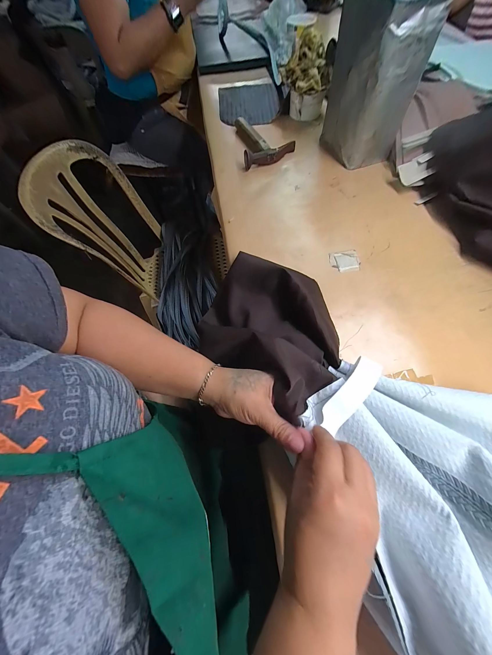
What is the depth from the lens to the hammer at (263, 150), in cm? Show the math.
Edges: (241, 141), (295, 141)
Actual size across the view ≈ 13.4 cm
Size in the image = 295 − 241 = 54 px
Focal length ≈ 230 px
Distance = focal length × actual size / size in the image = 230 × 13.4 / 54 = 57.1 cm
